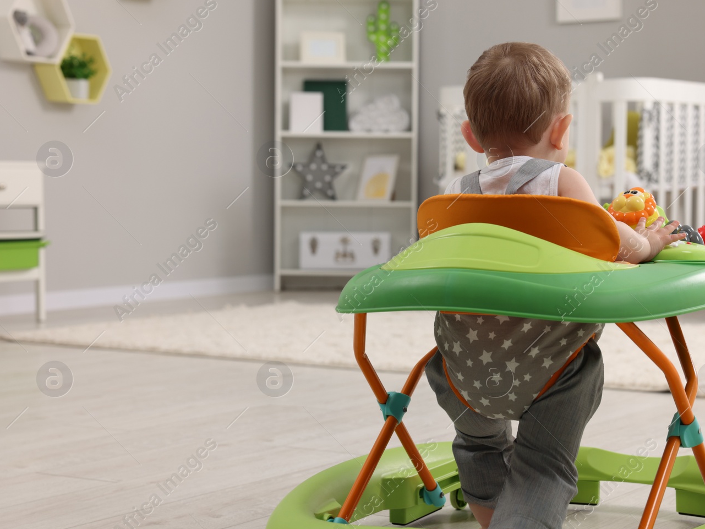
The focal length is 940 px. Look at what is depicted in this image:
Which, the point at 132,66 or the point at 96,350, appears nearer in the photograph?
the point at 96,350

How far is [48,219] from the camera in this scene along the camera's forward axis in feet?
12.7

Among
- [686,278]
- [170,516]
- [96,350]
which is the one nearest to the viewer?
[686,278]

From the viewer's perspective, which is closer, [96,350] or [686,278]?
[686,278]

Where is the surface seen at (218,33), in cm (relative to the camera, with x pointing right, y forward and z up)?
(-66, 466, 114)

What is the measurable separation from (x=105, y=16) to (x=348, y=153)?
4.87ft

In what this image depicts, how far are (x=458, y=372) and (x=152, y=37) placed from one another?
3604 mm

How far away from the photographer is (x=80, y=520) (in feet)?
3.96

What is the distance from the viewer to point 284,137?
4929 mm

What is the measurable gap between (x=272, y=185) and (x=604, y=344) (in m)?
2.72

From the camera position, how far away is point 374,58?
4884mm

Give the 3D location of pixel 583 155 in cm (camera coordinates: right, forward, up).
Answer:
(91, 365, 43)

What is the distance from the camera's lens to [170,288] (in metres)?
4.47

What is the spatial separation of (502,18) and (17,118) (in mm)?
2415

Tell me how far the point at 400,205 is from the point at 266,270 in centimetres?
83

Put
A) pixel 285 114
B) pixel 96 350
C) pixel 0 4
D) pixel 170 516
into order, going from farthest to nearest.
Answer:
pixel 285 114, pixel 0 4, pixel 96 350, pixel 170 516

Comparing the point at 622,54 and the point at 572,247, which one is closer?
the point at 572,247

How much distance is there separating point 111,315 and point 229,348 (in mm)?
1113

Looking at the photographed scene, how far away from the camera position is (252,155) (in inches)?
194

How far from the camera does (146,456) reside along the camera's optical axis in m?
1.55

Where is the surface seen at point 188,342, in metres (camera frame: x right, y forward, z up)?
(-0.50, 2.85, -0.23)

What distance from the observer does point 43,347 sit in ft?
9.24

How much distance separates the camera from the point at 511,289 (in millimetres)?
856
